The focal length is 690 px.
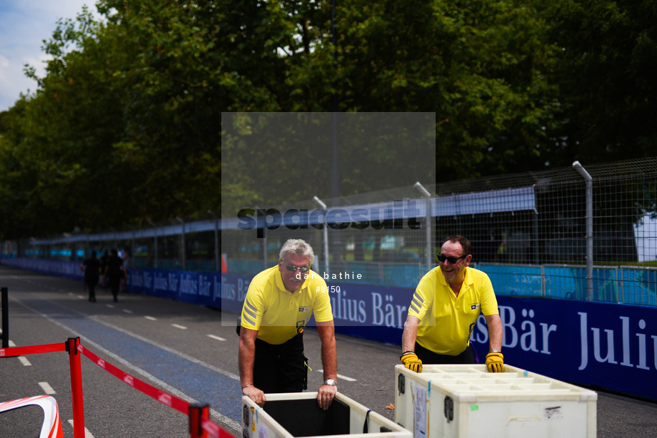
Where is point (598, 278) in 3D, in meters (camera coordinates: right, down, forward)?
(3.54, 0.78, 9.09)

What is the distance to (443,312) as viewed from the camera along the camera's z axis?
16.8ft

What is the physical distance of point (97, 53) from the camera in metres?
36.9

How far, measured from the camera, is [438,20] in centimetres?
1955

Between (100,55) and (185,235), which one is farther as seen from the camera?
(100,55)

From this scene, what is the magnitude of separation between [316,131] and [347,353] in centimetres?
1169

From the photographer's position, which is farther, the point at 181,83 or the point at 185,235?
the point at 185,235

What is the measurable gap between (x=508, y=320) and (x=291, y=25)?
12.1m

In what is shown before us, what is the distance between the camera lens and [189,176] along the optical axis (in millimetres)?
27219

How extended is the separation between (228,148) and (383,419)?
62.4 ft

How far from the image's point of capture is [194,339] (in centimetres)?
1396

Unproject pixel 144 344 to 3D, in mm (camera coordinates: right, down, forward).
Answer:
(-3494, 2381, 13133)

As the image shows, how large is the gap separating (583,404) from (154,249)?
27047 millimetres

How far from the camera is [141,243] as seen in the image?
103ft

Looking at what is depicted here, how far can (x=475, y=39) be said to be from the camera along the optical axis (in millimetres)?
23859

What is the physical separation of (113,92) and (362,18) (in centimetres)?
1772

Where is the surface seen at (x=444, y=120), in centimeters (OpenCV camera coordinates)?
(375, -319, 2233)

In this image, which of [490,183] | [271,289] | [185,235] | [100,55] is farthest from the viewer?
[100,55]

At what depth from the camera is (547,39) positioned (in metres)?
27.4

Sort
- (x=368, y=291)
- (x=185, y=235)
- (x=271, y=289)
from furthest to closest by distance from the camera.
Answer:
(x=185, y=235), (x=368, y=291), (x=271, y=289)

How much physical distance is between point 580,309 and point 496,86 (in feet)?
50.1

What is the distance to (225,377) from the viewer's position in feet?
31.5

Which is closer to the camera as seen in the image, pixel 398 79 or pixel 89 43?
pixel 398 79
